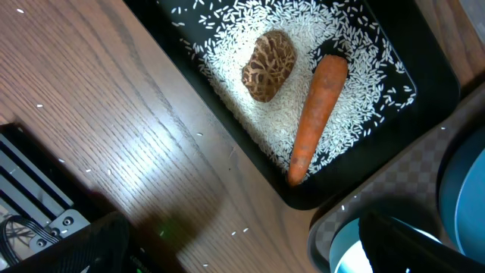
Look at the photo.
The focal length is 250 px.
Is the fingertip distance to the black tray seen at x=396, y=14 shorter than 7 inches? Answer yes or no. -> No.
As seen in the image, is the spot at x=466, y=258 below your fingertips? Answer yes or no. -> Yes.
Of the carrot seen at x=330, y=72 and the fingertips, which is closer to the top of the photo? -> The carrot seen at x=330, y=72 is nearer the top of the photo than the fingertips.
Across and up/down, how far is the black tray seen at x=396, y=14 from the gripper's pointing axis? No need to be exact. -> Right 5 inches; up 3 inches.
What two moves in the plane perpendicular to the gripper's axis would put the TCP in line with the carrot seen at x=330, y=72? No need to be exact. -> Right 3 inches; up 1 inch.
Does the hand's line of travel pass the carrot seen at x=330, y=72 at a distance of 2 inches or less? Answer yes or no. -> No.
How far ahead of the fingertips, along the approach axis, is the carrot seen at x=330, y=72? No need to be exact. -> 6 inches.
